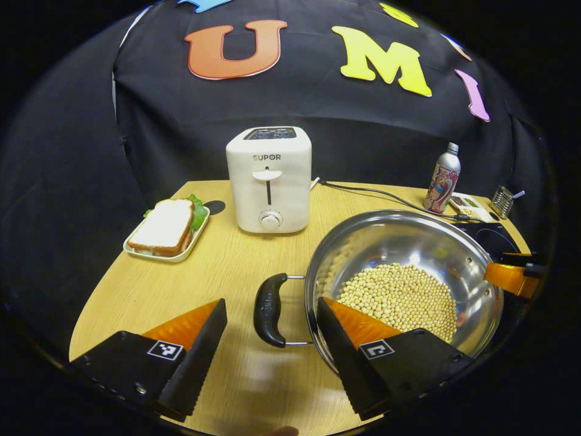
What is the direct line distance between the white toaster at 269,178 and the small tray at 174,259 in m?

0.183 meters

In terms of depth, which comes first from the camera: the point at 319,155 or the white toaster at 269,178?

the white toaster at 269,178

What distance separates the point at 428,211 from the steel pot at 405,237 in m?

0.208 meters

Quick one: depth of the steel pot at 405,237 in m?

0.239 meters

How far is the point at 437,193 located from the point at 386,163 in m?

0.259 meters

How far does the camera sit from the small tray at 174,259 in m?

0.233 meters

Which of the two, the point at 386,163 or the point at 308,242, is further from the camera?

the point at 386,163

